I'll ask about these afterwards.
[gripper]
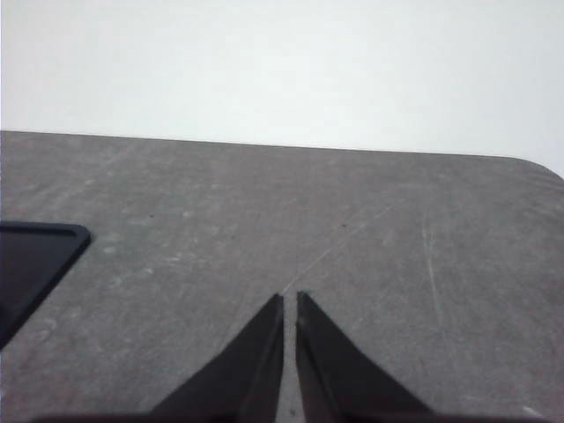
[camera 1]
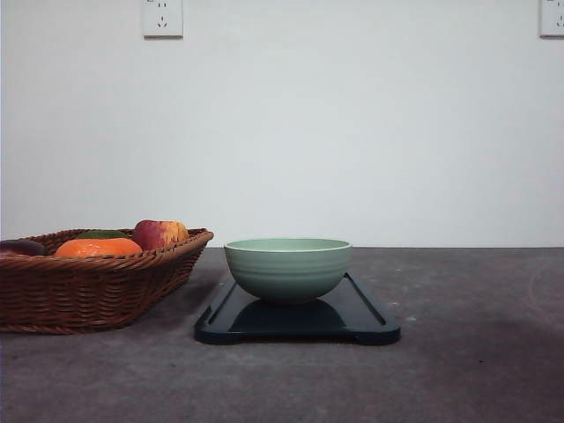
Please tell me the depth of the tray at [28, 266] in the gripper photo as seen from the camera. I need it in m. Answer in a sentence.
I'd estimate 0.364 meters.
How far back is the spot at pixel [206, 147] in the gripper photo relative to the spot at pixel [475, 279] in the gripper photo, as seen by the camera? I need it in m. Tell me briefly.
About 0.312 meters further away.
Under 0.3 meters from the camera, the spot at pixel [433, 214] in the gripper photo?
no
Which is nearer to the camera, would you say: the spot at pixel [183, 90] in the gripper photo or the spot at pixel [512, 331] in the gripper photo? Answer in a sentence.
The spot at pixel [512, 331] in the gripper photo is the nearer one.
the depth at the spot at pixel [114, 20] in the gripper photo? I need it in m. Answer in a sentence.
It's about 0.638 meters away.
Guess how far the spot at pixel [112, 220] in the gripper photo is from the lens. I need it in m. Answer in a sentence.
The spot at pixel [112, 220] in the gripper photo sits about 0.454 meters away.
